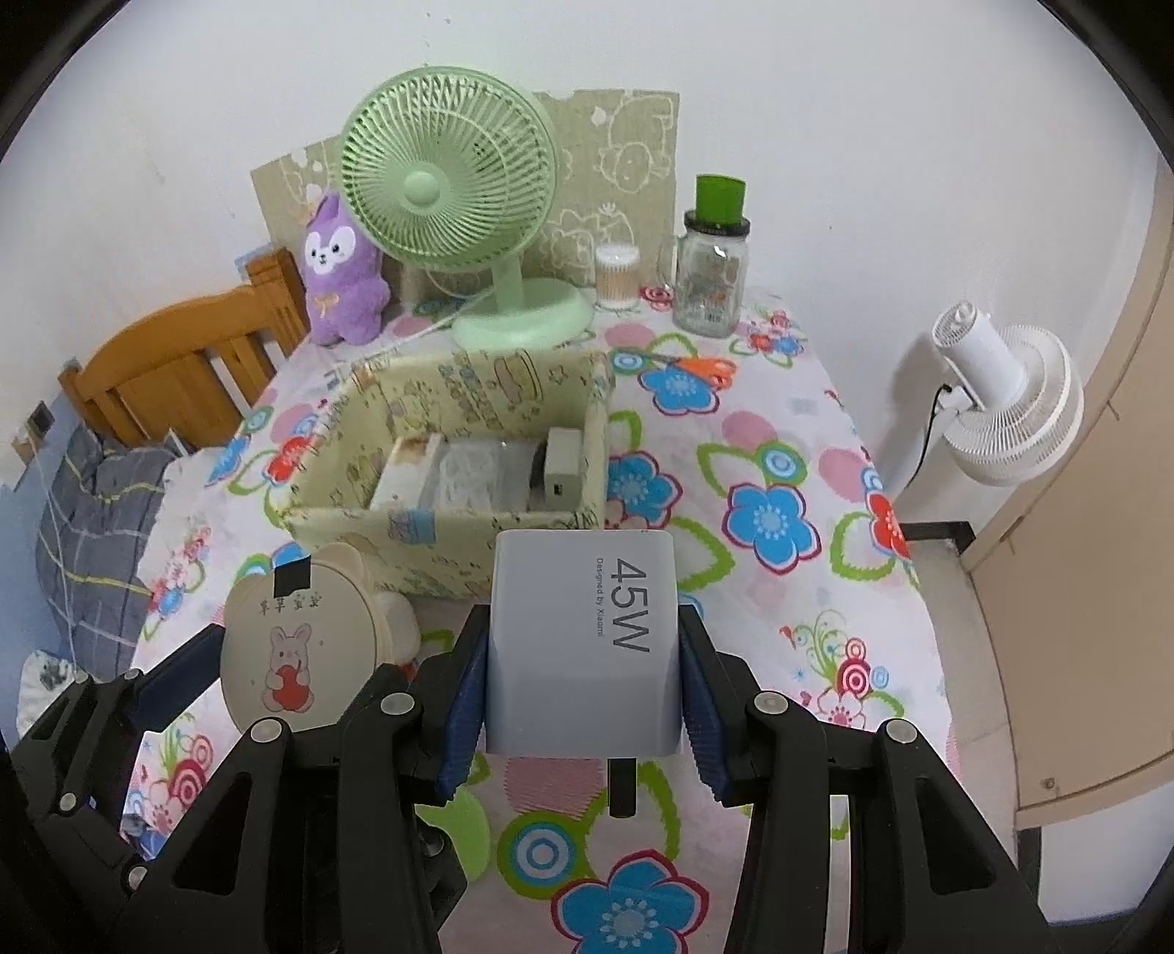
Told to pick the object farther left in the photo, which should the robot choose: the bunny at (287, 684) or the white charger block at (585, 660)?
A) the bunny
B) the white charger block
A
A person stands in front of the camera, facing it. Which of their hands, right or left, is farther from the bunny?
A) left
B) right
A
